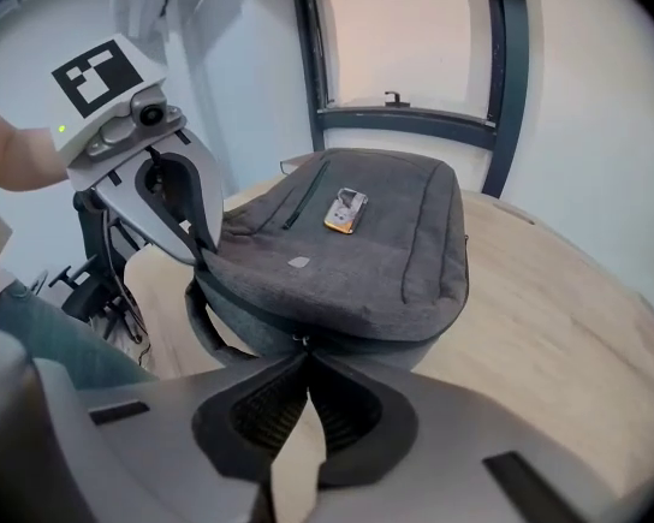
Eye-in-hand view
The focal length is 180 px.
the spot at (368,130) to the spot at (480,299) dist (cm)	88.3
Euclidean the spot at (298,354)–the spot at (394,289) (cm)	11.6
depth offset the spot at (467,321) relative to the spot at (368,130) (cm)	-58.5
